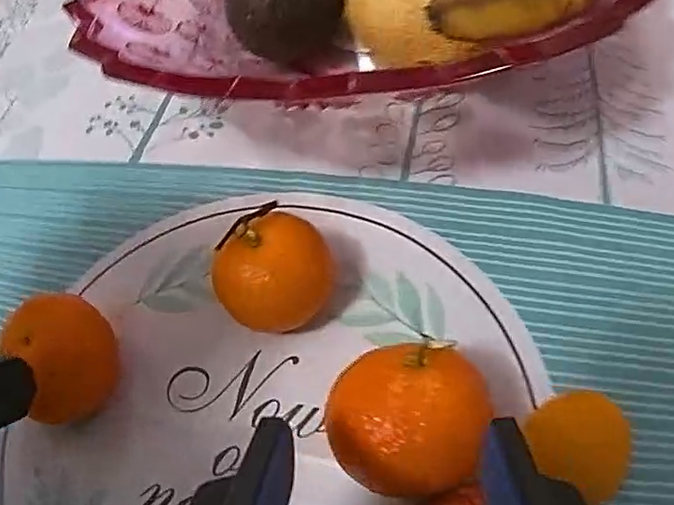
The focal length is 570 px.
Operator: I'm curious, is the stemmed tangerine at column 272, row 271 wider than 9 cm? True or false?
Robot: False.
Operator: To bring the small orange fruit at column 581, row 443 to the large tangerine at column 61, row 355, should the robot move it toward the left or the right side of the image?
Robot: left
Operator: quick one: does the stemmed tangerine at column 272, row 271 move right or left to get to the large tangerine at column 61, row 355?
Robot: left
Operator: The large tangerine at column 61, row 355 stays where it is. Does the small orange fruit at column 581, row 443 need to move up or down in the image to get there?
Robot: up
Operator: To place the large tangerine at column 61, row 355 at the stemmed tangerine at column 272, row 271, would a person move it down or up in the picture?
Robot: up
